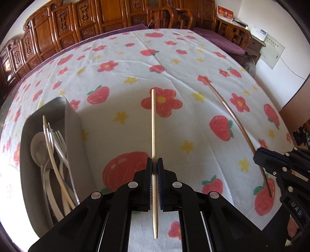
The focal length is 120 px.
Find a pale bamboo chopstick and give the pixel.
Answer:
(153,126)

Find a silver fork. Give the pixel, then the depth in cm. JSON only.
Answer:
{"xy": [60, 141], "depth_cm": 14.5}

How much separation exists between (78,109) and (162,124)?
16.5 cm

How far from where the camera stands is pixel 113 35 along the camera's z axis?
390mm

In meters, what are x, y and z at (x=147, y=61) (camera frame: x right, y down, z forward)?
(-0.018, -0.177, 0.263)

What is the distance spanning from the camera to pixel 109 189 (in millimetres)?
138

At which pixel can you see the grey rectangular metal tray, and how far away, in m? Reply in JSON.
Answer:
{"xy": [72, 124], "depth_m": 0.137}

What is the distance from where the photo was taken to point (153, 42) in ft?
1.091

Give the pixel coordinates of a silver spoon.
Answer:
(37, 145)

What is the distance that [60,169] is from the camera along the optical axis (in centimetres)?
13.4

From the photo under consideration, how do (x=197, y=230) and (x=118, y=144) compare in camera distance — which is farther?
(x=118, y=144)

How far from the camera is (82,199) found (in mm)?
90

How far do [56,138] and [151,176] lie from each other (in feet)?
0.533

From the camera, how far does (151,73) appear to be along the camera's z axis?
0.241 m

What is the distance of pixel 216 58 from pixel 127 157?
1.294 feet

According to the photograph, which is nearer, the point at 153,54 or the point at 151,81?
the point at 151,81

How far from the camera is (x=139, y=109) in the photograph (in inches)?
7.66

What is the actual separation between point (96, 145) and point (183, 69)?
24.4 cm

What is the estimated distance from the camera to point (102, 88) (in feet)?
0.718

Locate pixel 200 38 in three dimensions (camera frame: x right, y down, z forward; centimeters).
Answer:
(21.0, -42.6, 39.2)

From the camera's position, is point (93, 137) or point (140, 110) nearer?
point (93, 137)
